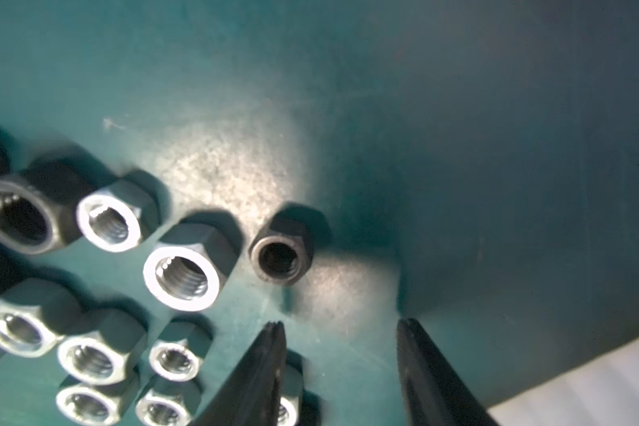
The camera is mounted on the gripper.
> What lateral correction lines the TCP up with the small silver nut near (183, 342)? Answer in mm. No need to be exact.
Just about 60 millimeters to the left.
